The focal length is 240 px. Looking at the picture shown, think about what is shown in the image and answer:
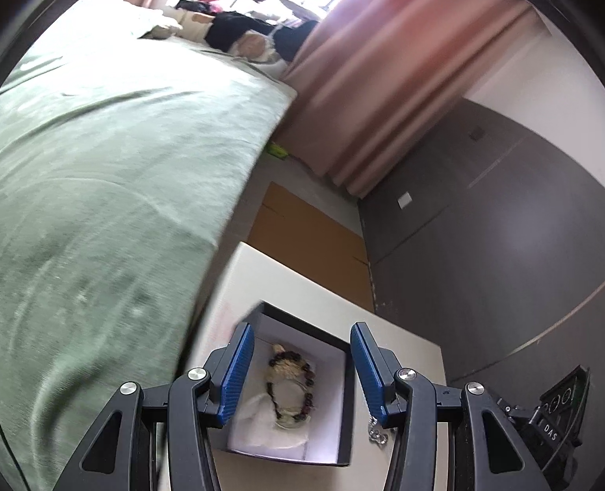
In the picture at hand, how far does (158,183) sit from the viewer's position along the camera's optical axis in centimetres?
25.3

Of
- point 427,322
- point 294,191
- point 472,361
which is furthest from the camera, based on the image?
point 294,191

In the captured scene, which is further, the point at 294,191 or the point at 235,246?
the point at 294,191

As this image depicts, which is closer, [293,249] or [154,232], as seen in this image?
[154,232]

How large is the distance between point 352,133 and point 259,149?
103.7 centimetres

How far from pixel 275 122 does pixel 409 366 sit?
693 mm

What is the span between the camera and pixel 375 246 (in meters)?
1.322

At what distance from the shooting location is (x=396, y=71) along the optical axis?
1.037 m

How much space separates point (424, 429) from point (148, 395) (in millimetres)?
88

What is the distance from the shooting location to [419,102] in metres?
1.132

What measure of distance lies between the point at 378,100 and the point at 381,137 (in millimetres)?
245

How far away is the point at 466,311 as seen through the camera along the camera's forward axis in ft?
2.212

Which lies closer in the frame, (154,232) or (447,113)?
(154,232)

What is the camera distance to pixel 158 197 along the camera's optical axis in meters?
0.241

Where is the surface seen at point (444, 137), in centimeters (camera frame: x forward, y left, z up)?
(117.0, -84.3, 66.6)

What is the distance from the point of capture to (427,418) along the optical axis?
0.158 ft

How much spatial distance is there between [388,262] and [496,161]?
0.751 meters

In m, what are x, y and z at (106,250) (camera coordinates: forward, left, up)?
(0.168, 0.178, -0.001)

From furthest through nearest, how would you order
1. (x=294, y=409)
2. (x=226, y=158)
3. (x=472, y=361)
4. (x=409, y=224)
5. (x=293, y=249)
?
(x=409, y=224)
(x=293, y=249)
(x=472, y=361)
(x=226, y=158)
(x=294, y=409)

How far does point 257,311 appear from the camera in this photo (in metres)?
0.171

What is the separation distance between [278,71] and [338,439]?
1.504 metres

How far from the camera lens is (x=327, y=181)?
1.682 metres

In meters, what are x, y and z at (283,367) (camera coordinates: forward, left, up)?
(0.202, 0.018, -0.111)
